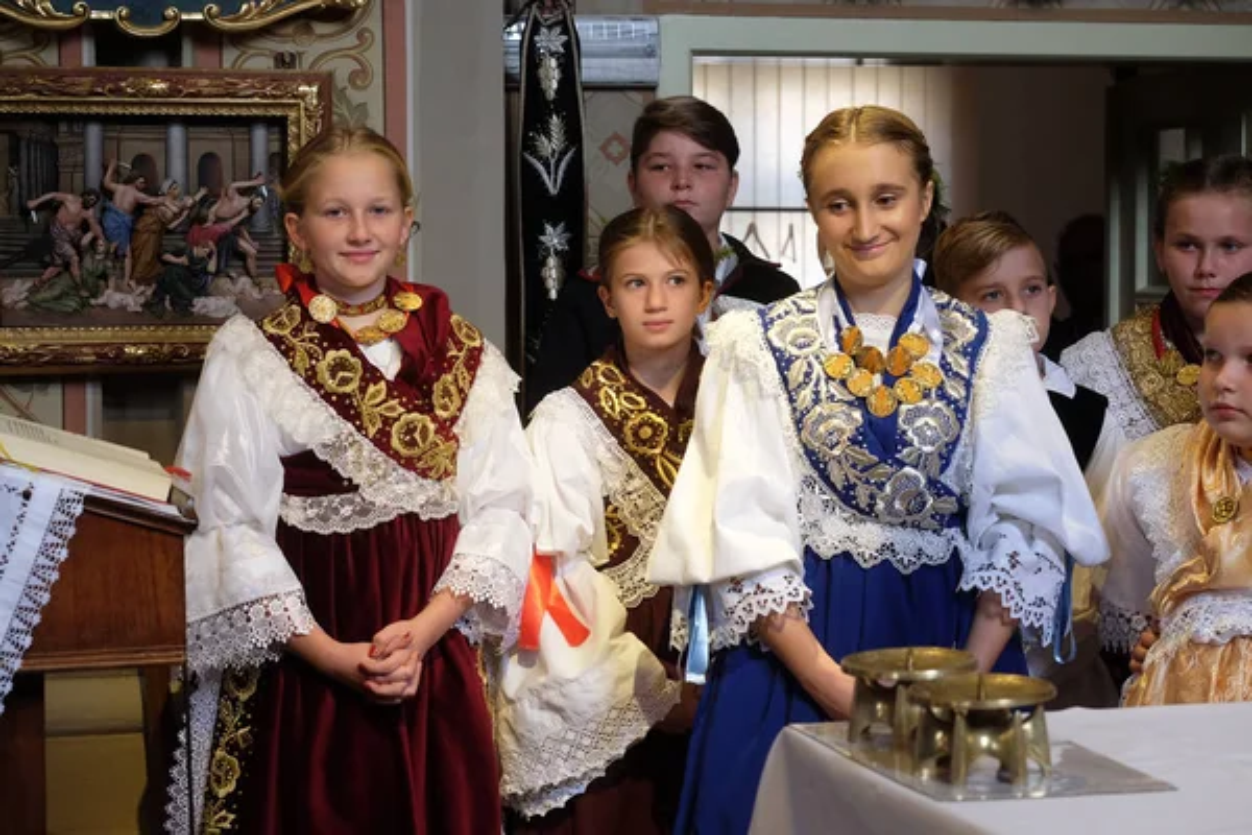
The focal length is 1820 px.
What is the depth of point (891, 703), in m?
1.899
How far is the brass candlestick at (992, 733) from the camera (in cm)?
175.4
